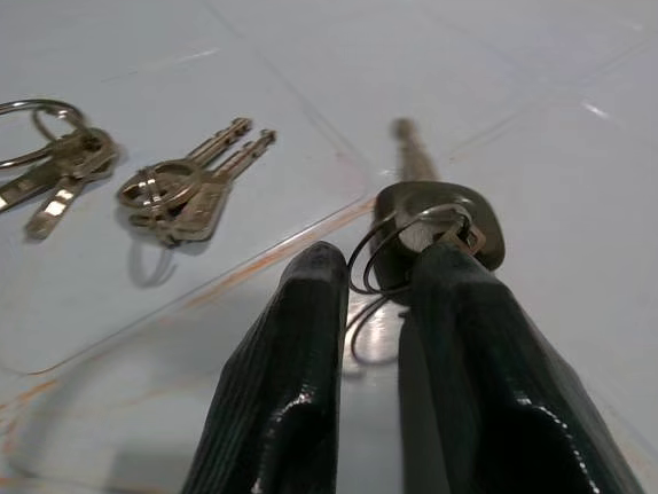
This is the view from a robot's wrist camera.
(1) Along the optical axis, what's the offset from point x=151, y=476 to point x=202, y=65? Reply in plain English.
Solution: 9.5 centimetres behind.
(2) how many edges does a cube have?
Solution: a cube has 12 edges.
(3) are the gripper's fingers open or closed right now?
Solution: partly open
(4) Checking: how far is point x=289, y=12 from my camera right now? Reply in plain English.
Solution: Maybe 22.7 centimetres.
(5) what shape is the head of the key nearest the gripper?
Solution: it's roughly square with rounded corners.
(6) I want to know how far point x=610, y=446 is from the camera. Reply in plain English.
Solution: It's 6.1 centimetres away.
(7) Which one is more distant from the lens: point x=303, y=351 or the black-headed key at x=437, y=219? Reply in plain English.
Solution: the black-headed key at x=437, y=219
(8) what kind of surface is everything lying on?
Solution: a scuffed, shiny pale grey surface
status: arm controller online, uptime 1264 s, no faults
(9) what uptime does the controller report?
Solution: the controller reports an uptime of 1264 s.
